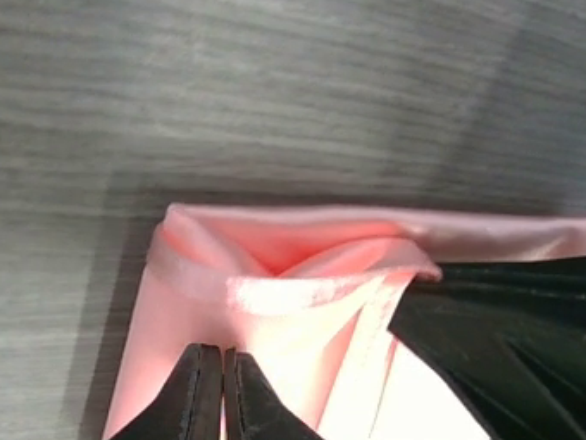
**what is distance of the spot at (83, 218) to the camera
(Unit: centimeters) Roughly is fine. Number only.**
15

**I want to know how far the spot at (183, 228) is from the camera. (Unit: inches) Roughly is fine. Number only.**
6

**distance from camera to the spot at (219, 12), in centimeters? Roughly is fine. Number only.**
14

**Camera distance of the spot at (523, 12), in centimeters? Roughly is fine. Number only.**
18

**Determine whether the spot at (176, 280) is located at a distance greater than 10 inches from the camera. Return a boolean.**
False

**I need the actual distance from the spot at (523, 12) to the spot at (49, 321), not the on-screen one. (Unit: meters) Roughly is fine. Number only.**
0.14

